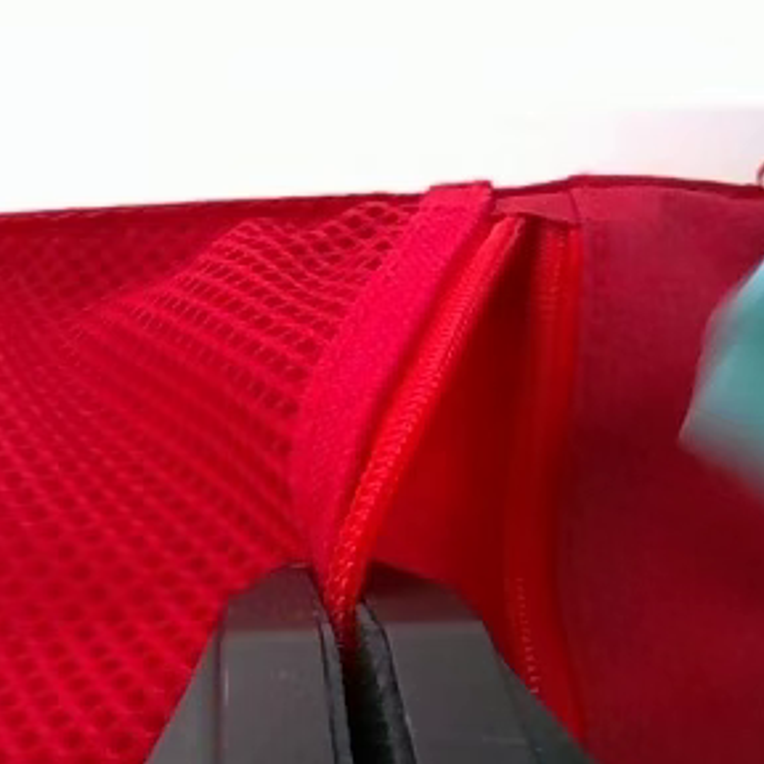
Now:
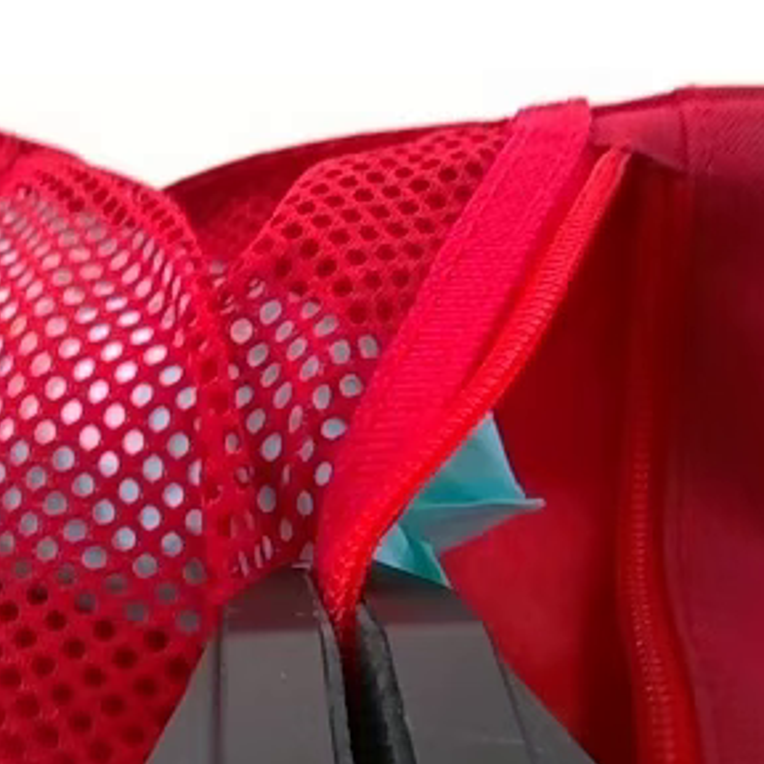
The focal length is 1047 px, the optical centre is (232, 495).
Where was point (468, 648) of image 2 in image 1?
on the gripper
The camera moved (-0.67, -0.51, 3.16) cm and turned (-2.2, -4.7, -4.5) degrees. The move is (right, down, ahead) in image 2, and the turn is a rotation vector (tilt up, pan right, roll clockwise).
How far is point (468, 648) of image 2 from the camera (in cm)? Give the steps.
Same point in image 1: it moves with the camera, so can't triangulate
Estimated depth ≈ 7.3 cm
